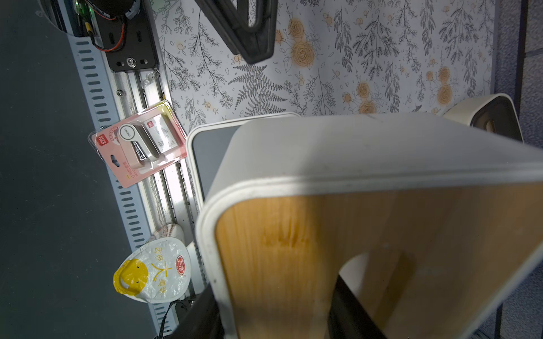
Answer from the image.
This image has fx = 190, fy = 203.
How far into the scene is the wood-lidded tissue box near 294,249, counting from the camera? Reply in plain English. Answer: Its depth is about 0.064 metres.
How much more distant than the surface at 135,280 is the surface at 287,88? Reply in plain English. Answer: 0.103 metres farther.
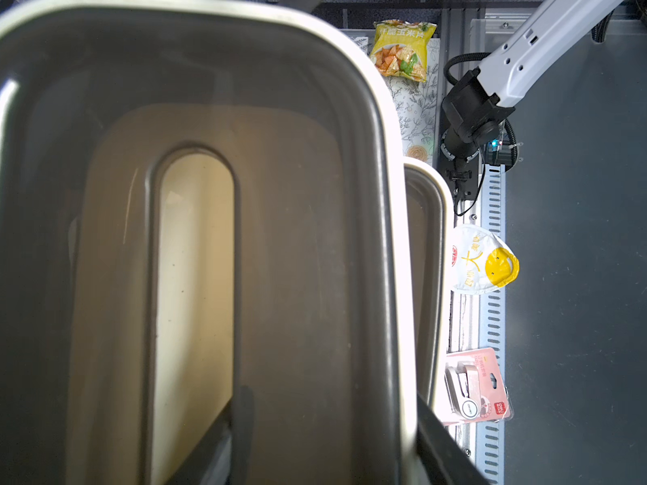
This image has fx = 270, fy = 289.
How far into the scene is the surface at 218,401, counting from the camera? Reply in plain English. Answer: Its depth is about 0.100 metres.
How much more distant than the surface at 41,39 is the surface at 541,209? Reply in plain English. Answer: 0.419 metres farther.
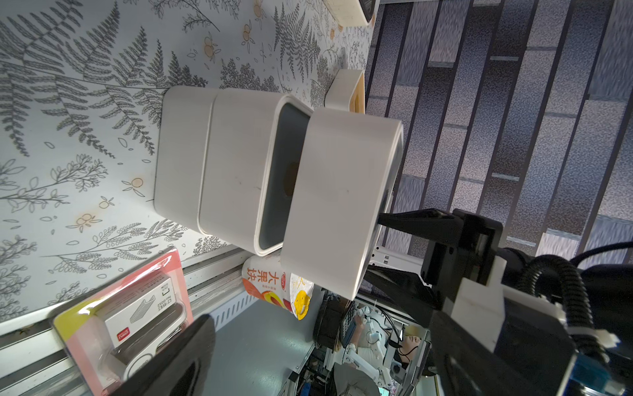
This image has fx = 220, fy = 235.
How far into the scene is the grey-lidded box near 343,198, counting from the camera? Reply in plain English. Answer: Its depth is about 0.146 metres.
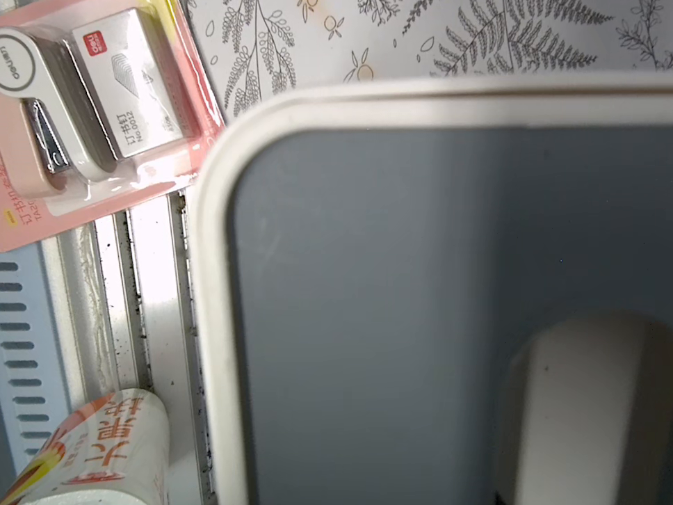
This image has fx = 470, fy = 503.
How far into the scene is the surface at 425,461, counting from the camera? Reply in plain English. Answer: Its depth is about 0.073 metres.
